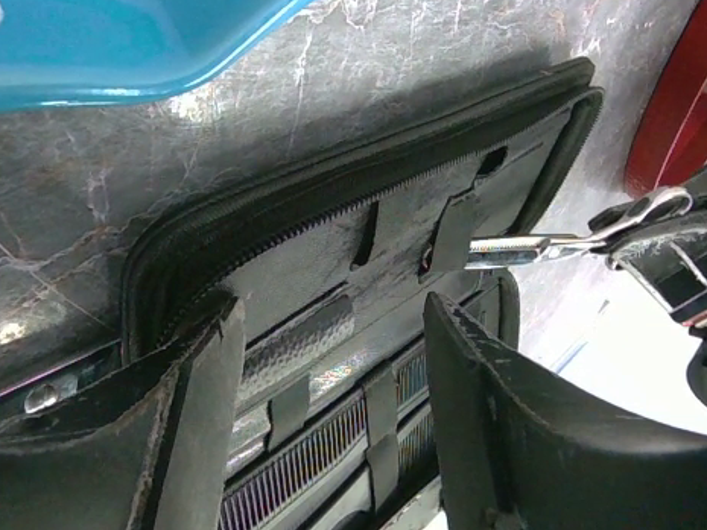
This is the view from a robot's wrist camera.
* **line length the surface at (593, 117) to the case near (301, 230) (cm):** 18.4
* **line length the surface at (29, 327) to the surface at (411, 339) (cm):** 17.4
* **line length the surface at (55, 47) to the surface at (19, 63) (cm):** 0.5
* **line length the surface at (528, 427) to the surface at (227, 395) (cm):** 7.3
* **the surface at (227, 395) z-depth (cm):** 12.7
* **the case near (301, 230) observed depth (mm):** 145
